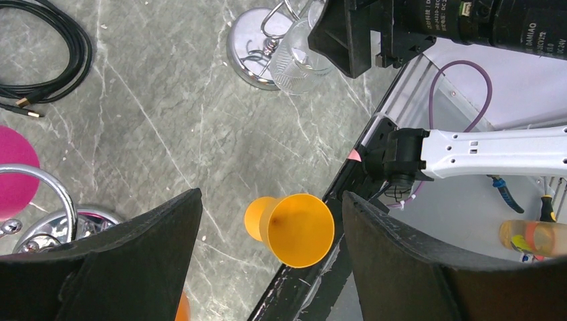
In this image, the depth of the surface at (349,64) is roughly 0.232 m.
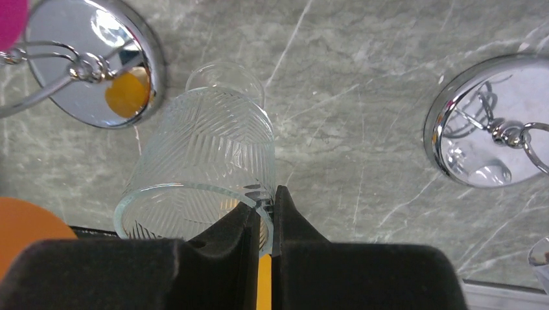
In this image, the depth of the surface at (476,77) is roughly 0.266 m.
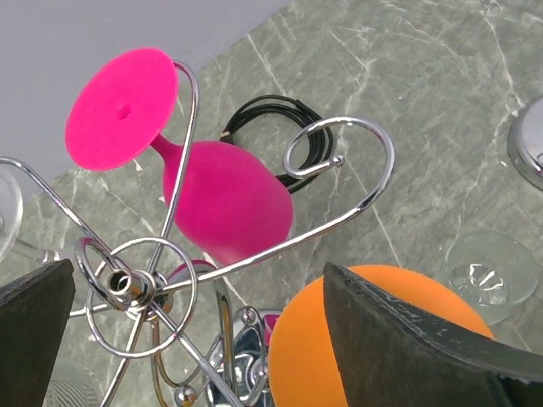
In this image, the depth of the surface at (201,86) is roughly 0.696 m.
